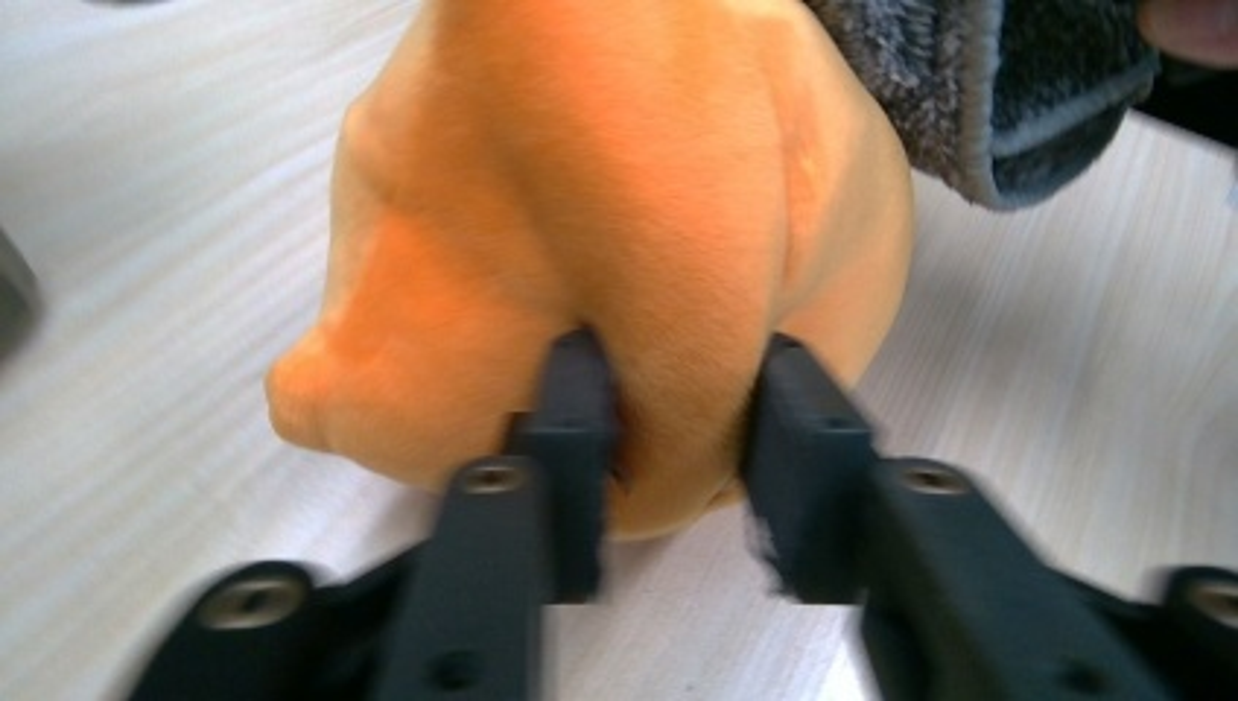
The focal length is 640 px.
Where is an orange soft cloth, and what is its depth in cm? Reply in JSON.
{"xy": [620, 165], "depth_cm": 8.4}
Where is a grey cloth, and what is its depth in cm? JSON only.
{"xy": [1008, 80], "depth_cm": 13.1}
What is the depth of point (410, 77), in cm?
9.2
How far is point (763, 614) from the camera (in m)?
0.150
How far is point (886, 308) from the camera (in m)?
0.133
